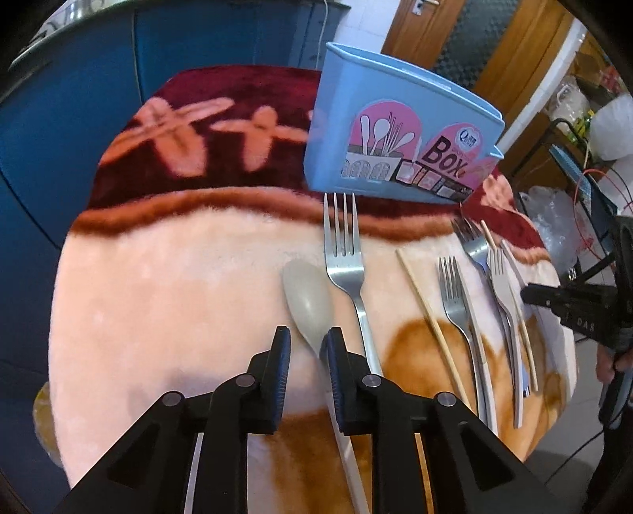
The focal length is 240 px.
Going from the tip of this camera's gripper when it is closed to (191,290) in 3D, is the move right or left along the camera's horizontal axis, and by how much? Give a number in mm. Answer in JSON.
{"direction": "left", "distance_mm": 69}

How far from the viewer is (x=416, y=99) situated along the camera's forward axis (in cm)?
11.5

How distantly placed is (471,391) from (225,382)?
16.6 cm

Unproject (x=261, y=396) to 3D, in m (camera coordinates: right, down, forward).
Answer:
(-0.016, 0.040, 0.070)

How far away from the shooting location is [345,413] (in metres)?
0.064

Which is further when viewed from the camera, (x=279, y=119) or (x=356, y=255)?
(x=279, y=119)

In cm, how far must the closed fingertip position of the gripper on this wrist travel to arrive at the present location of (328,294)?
2.6

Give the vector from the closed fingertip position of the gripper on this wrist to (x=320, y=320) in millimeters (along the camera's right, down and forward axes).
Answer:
(5, -8, 1)

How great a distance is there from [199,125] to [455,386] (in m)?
0.316

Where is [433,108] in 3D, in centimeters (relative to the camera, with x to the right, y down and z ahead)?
(8.0, -10.7, 12.0)

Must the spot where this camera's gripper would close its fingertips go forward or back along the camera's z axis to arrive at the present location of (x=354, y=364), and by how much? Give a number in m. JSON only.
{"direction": "back", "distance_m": 0.043}

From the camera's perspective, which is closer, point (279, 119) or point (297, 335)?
point (297, 335)

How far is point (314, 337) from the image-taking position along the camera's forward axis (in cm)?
12.9

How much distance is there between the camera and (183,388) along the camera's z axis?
0.106 m

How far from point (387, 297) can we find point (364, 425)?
0.103m

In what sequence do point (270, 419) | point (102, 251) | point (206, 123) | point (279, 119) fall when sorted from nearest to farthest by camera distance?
point (270, 419)
point (102, 251)
point (206, 123)
point (279, 119)

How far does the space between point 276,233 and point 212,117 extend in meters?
0.168

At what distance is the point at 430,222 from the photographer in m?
0.195

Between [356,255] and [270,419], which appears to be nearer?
[270,419]

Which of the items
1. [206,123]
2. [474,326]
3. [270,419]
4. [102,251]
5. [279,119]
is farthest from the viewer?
[279,119]

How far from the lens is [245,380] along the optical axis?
0.074 metres

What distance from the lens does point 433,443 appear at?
0.051 m

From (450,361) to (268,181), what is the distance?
19.0 cm

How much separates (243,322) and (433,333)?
0.407ft

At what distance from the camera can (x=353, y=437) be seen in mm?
112

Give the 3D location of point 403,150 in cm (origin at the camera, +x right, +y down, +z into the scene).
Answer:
(6.7, -8.7, 15.4)

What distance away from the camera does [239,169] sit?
18.3 cm
